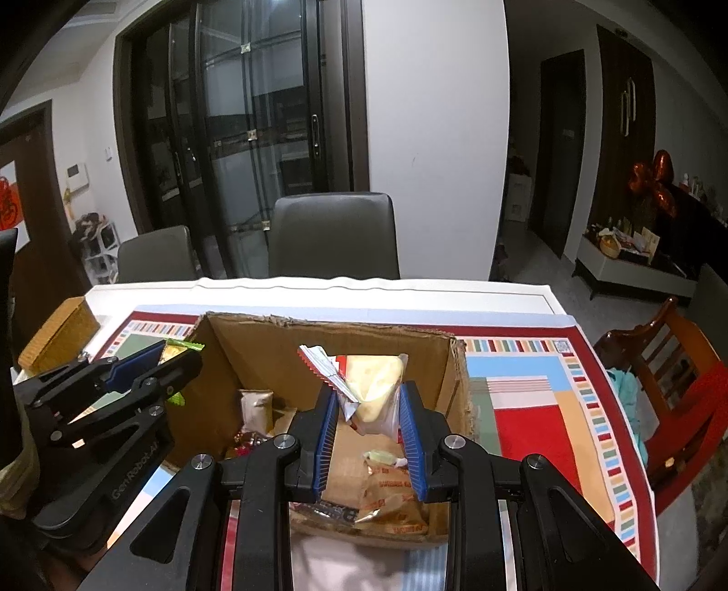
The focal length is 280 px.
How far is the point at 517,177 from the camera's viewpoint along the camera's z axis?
2.629 meters

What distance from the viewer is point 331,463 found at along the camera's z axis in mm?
267

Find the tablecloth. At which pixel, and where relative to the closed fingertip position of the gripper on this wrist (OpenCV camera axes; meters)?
(542, 409), offset (0.229, 0.091, 0.175)

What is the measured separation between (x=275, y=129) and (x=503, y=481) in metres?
1.483

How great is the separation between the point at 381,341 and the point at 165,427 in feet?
0.547

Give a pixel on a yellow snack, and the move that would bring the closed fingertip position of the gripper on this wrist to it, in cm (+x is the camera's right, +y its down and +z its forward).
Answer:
(374, 384), offset (0.2, -0.5, -0.9)

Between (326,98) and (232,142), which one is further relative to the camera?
(232,142)

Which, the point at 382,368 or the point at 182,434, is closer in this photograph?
the point at 382,368

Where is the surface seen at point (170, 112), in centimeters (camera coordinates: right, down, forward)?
(-116.4, -117.9, 101.5)

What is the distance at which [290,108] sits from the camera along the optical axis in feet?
3.376

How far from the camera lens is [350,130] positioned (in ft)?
3.270

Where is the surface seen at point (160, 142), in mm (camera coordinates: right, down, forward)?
(-1477, -1213, 1307)

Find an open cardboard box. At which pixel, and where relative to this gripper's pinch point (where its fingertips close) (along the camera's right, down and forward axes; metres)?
(273, 346), offset (-0.088, -0.006, 0.119)

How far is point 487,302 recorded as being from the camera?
0.499 m

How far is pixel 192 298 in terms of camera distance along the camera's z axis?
55.5 centimetres

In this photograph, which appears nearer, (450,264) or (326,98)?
(326,98)

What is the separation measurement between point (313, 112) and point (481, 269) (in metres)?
1.115

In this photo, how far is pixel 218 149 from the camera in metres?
1.165

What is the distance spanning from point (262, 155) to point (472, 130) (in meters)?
1.002

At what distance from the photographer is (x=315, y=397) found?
28.6cm

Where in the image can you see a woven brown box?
(59, 334)
